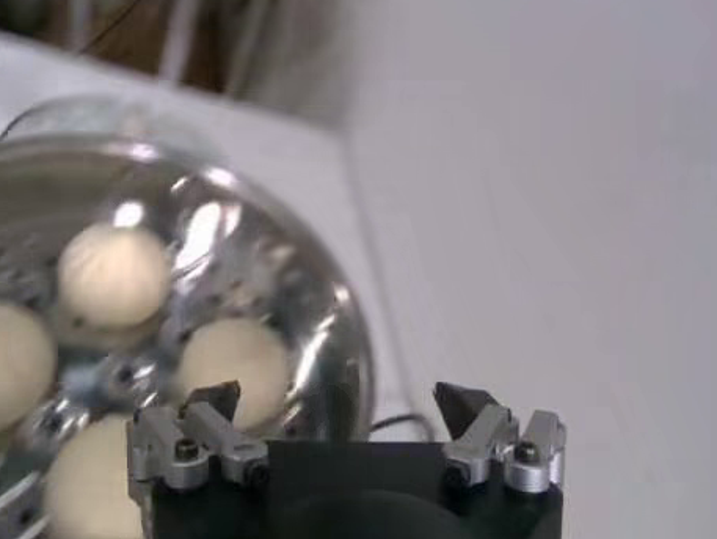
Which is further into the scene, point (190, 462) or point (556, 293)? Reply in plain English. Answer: Looks like point (556, 293).
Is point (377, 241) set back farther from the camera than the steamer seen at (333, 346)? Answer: yes
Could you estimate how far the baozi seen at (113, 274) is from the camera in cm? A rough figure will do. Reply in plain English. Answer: 32 cm.
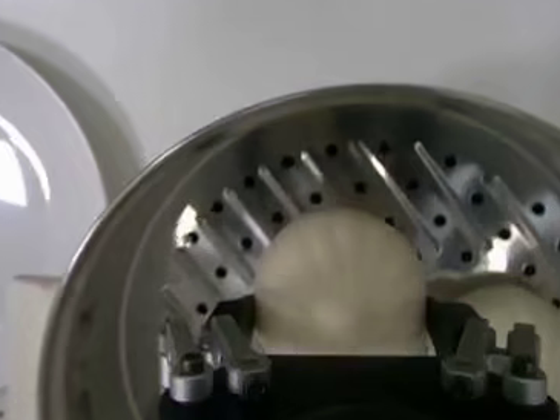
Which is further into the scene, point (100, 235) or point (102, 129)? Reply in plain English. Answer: Looks like point (102, 129).
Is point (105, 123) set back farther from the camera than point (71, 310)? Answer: yes
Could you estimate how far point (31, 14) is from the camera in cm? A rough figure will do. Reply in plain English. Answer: 42 cm.
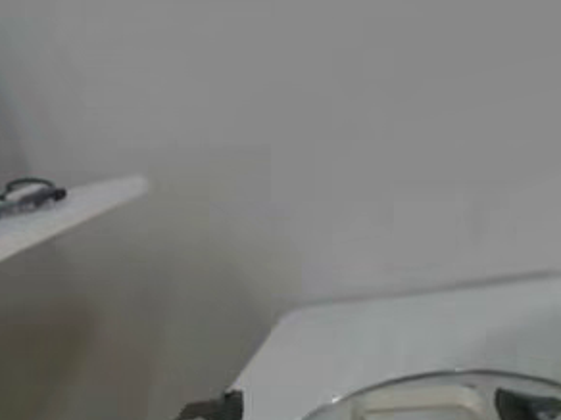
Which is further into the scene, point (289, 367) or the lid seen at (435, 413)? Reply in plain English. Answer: Looks like point (289, 367).
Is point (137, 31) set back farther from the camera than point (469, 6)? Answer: yes
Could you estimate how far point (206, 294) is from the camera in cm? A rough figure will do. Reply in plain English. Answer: 84 cm.
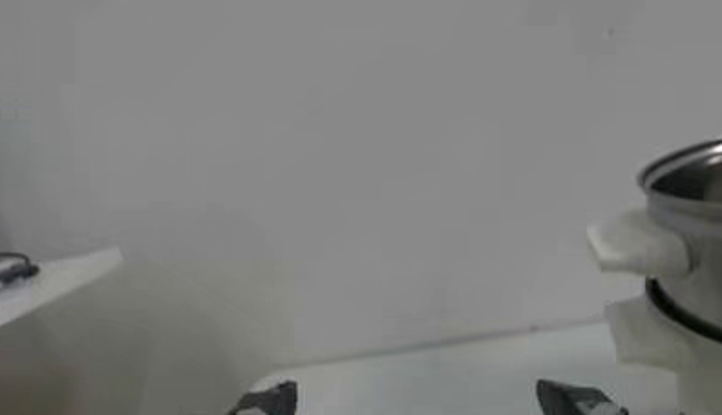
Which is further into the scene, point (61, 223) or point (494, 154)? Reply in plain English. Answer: Looks like point (61, 223).
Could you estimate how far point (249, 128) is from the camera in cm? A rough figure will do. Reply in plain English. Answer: 73 cm.
